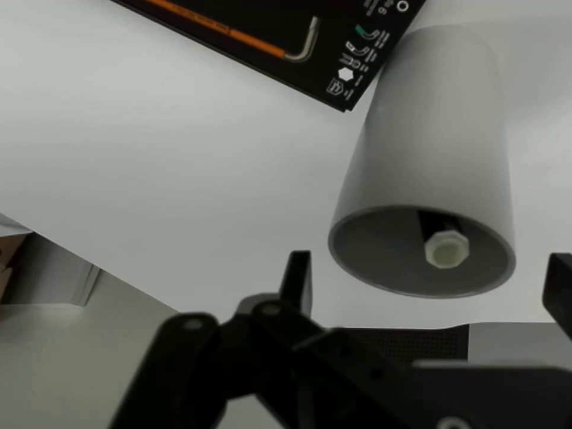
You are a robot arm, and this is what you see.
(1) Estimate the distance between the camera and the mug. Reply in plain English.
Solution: It's 18.7 cm away.
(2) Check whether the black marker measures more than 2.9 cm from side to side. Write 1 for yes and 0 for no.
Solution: 0
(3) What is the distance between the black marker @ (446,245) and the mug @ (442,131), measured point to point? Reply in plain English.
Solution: The distance is about 5.4 cm.
